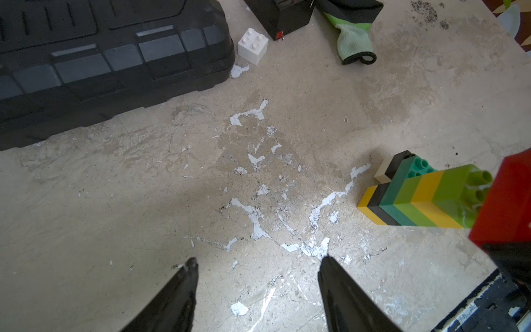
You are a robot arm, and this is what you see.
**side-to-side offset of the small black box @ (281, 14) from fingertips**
It comes to 2.5 centimetres to the right.

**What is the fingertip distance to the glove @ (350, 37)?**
Estimated at 31.7 centimetres.

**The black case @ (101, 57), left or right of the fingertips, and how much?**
My estimate is 13.9 centimetres to the left.

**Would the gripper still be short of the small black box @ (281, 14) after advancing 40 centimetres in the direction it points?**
nope

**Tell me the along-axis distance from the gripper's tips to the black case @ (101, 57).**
11.7 centimetres more.

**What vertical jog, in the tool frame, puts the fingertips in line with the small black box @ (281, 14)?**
The gripper should go 14.2 centimetres up.

